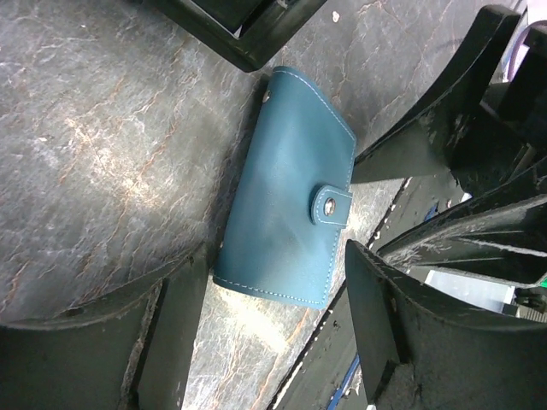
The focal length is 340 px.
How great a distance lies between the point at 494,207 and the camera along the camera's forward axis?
14.5 centimetres

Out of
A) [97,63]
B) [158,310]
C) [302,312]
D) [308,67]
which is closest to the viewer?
[158,310]

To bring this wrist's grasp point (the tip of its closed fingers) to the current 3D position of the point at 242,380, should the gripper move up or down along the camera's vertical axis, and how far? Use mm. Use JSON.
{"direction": "down", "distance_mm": 76}

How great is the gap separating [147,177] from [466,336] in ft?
0.39

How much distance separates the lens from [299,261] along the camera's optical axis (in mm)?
165

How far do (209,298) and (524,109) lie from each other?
19.6cm

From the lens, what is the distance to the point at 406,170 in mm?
222

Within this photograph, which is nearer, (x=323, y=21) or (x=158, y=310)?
(x=158, y=310)

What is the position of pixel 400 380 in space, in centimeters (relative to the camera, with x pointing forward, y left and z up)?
(8.1, -3.0, -4.3)

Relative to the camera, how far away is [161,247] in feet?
0.46

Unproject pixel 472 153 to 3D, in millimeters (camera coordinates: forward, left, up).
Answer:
(211, -123, 33)

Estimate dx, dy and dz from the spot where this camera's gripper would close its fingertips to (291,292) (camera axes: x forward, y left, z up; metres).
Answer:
(0.014, -0.008, -0.022)

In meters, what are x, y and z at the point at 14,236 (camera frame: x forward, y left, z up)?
(0.103, 0.083, -0.009)

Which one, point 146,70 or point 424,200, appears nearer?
point 146,70

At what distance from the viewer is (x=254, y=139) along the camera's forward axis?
0.511 ft

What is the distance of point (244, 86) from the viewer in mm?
160

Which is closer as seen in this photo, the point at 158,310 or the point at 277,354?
the point at 158,310

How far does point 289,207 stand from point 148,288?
8.2 cm

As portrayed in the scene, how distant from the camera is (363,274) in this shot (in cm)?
11.5

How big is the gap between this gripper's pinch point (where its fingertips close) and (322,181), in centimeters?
4.8

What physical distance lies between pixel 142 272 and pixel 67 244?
0.099 ft

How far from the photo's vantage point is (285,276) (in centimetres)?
15.9

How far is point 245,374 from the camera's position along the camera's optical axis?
0.18 metres

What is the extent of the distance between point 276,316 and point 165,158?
0.367ft

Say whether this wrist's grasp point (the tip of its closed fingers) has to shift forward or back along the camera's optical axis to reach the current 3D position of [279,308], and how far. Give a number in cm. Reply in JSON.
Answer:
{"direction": "forward", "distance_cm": 4.8}

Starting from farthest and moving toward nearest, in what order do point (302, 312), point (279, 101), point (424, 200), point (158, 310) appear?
1. point (424, 200)
2. point (302, 312)
3. point (279, 101)
4. point (158, 310)

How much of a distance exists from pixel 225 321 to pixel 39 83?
0.13 meters
